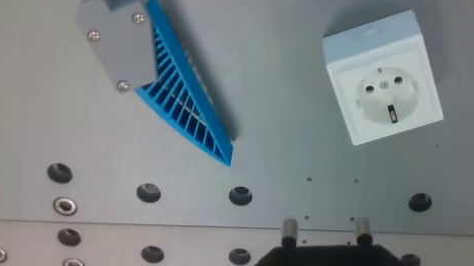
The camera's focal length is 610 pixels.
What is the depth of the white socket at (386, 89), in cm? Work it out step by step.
Physical span ≈ 7.4 cm
Endpoints: (366, 24), (399, 132)
Span in pixels = sqrt((399 - 366)^2 + (132 - 24)^2) = 113 px
Depth = focal length * physical span / span in pixels = 610 * 7.4 / 113 = 39.9 cm
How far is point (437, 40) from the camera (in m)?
0.416
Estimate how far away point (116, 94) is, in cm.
43.0
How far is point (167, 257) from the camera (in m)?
0.502
